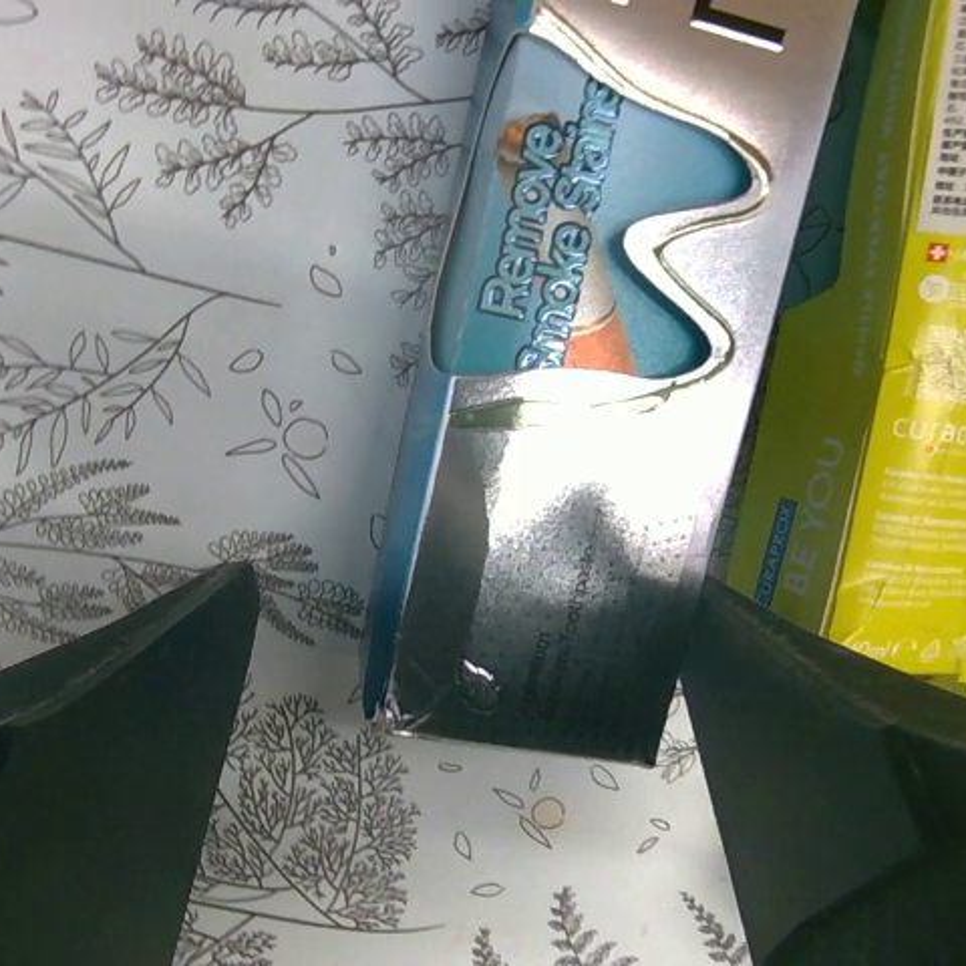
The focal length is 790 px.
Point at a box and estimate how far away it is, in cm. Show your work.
Pixel: (647, 135)
Opposite edges: (432, 326), (751, 393)
Size in pixels = √((751 − 432)² + (393 − 326)²) = 326 px
True size ≈ 4.9 cm
Depth = focal length × true size ÷ size in pixels = 790 × 4.9 ÷ 326 = 11.9 cm
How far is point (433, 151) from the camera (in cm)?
14.5
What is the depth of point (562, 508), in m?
0.118
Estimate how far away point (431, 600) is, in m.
0.118
